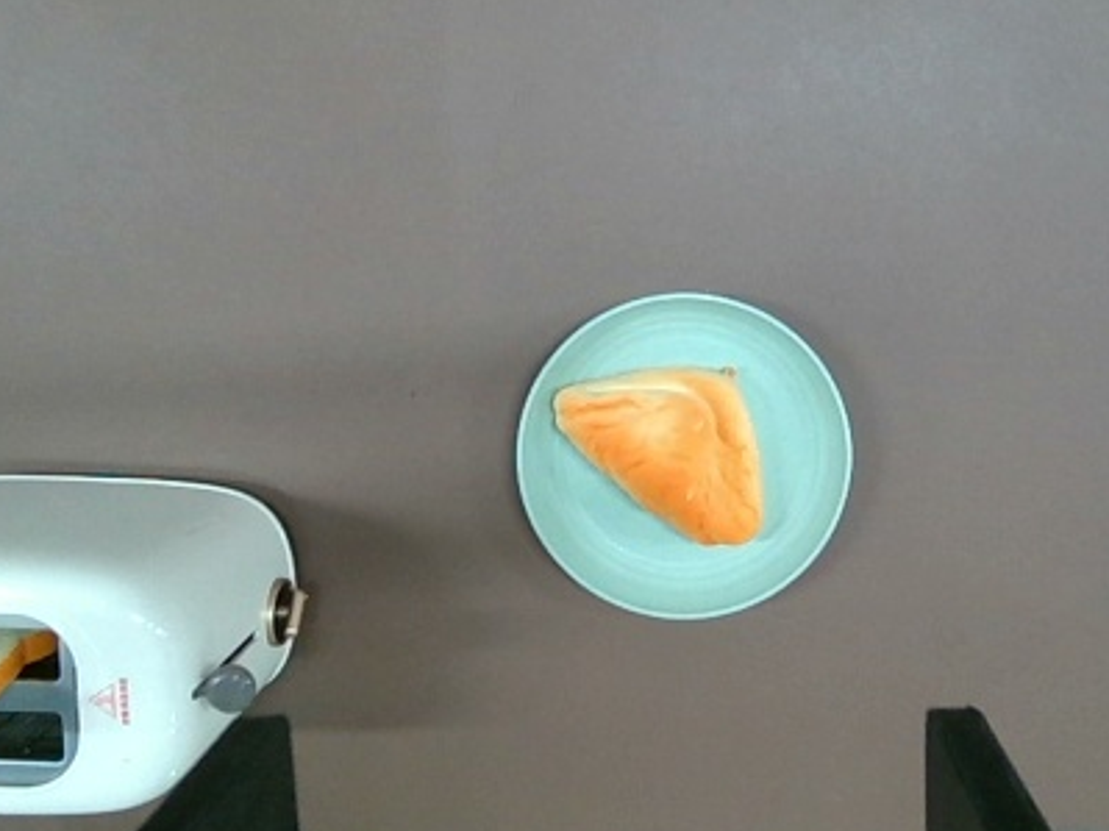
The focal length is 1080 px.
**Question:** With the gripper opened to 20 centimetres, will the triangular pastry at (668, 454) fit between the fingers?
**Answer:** yes

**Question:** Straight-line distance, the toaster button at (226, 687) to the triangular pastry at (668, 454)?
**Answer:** Around 258 millimetres, point to point.

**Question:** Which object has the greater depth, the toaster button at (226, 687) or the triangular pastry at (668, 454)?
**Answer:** The triangular pastry is further.

